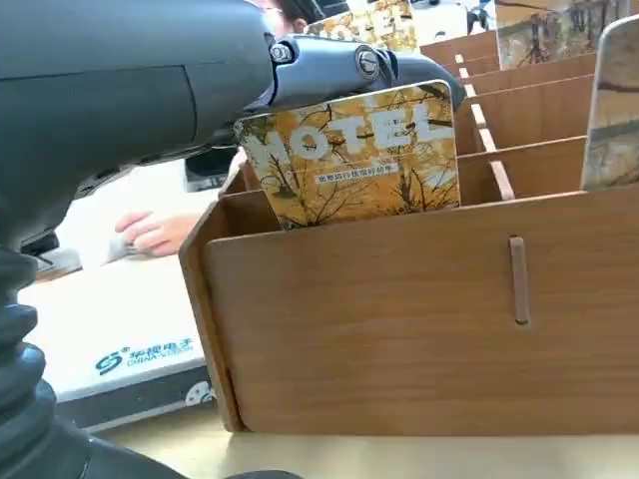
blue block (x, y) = Not in this picture
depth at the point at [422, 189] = 11.8 cm
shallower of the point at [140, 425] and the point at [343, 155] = The point at [343, 155]
